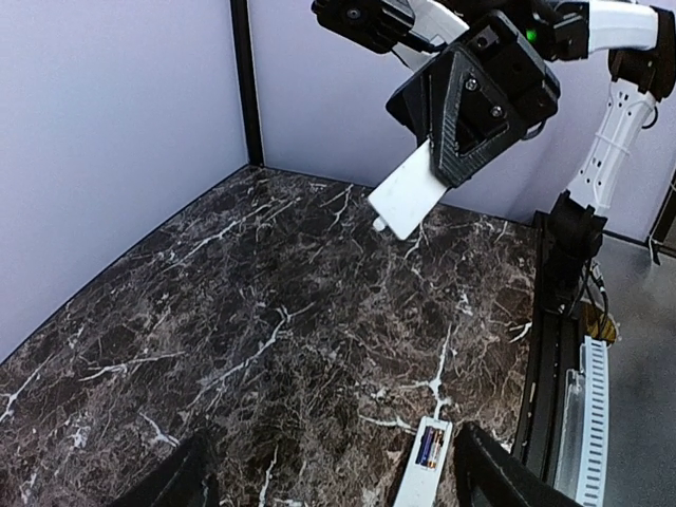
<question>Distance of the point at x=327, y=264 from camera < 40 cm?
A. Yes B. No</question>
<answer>B. No</answer>
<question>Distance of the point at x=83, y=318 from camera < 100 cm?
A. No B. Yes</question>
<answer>B. Yes</answer>
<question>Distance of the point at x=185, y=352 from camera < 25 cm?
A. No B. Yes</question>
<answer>A. No</answer>
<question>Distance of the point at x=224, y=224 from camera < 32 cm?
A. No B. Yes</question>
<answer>A. No</answer>
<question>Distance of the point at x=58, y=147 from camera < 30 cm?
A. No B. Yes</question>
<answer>A. No</answer>
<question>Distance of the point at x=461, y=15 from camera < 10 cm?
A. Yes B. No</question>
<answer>B. No</answer>
